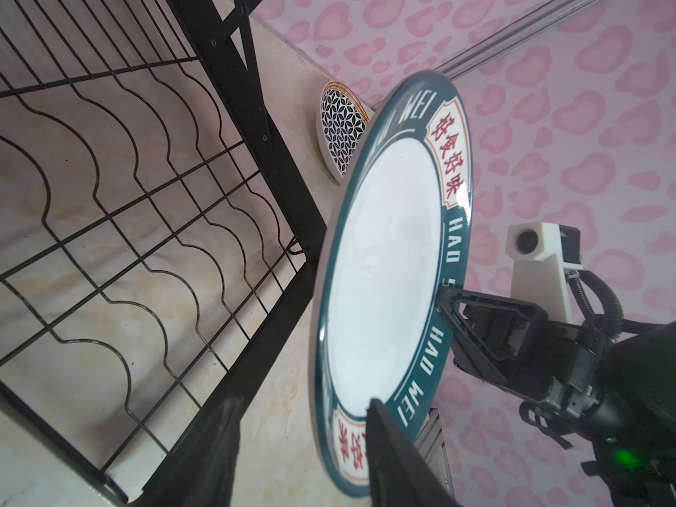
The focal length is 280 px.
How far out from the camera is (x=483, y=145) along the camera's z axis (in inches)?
26.63

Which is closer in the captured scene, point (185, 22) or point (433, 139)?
point (433, 139)

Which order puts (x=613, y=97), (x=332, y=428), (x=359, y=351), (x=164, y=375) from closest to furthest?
(x=332, y=428) < (x=359, y=351) < (x=164, y=375) < (x=613, y=97)

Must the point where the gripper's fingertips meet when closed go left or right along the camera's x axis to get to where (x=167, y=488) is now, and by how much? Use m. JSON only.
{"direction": "left", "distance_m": 0.024}

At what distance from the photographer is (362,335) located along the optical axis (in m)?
0.161

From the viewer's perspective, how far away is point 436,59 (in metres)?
0.664

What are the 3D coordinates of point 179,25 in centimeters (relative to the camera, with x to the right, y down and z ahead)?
(-16.4, -22.0, 27.2)

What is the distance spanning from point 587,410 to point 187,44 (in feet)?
1.616

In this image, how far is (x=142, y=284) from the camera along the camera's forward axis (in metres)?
0.213

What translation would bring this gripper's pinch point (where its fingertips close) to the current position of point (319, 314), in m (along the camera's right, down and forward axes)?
(0.006, -0.031, 0.001)

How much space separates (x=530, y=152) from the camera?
0.633 metres

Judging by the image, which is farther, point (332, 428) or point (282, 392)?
point (282, 392)

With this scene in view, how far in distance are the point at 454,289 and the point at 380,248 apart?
10.3 centimetres

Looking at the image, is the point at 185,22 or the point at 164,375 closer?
the point at 164,375

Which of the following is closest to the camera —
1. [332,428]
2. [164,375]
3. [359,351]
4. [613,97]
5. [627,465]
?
[332,428]

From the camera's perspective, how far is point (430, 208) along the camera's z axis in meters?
0.208

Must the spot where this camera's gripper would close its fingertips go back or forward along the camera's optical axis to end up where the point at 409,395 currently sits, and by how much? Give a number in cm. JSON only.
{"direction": "forward", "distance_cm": 11.3}

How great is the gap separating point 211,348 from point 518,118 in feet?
2.341

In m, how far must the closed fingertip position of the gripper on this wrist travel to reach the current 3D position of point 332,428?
0.026

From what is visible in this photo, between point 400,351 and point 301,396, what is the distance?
0.207 meters

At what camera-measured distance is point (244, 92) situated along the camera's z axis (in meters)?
0.283

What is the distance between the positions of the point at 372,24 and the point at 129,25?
0.432 m

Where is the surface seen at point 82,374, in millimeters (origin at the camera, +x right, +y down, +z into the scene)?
(-179, 80, 177)

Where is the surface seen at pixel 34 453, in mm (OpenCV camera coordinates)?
(-191, 119, 154)

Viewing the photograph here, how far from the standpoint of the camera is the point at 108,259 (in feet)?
0.636

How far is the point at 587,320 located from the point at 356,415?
0.704ft

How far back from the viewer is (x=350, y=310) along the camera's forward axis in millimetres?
147
